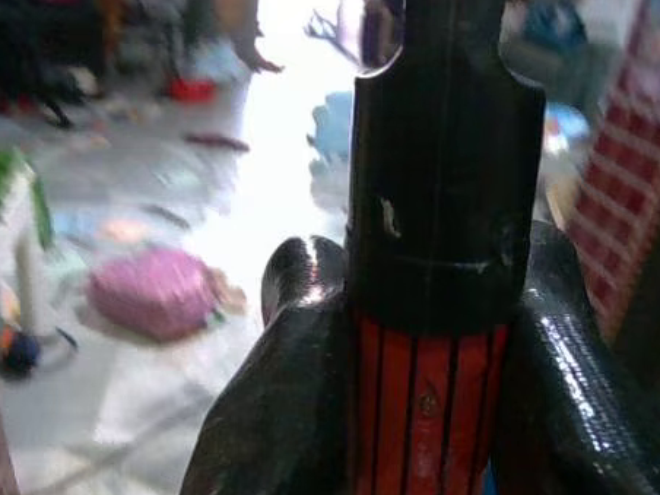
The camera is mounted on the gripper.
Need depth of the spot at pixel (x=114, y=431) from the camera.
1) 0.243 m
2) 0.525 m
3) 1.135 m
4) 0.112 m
3
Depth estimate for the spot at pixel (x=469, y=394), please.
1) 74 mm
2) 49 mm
1
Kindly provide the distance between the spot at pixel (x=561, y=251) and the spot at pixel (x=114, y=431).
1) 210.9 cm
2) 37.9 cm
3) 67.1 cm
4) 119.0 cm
4
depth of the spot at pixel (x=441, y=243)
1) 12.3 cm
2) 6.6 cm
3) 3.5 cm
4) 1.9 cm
2
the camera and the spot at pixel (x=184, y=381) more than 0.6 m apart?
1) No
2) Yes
2
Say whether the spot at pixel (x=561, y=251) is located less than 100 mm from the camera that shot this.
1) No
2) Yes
2
